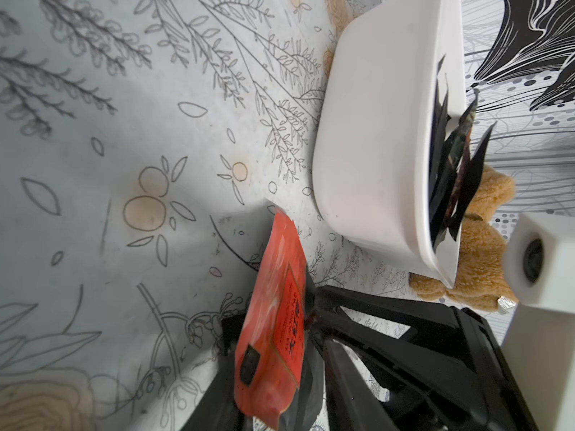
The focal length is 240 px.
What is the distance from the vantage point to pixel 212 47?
0.093m

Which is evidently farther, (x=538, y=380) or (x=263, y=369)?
(x=538, y=380)

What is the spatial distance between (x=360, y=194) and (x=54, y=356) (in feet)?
0.404

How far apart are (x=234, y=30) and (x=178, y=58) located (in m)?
0.031

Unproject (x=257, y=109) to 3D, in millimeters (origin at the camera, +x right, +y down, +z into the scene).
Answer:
(-14, -46, 113)

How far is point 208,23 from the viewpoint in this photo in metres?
0.091

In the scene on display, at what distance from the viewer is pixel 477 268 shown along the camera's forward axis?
35.5 centimetres

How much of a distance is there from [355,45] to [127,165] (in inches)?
5.42

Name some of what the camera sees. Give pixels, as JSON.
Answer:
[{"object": "red tea bag", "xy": [274, 317]}]

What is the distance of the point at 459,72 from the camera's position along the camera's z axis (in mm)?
200

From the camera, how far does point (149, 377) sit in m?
0.081

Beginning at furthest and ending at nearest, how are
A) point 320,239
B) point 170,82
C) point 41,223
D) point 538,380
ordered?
point 320,239 → point 538,380 → point 170,82 → point 41,223

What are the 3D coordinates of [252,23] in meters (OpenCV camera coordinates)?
(-0.016, -0.079, 0.108)

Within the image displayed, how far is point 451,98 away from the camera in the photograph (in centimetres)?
22.3

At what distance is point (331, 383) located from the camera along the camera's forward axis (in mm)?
81

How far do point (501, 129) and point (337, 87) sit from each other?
0.677 m

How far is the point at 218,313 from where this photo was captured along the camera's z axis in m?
0.102

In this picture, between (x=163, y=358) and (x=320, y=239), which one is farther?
(x=320, y=239)
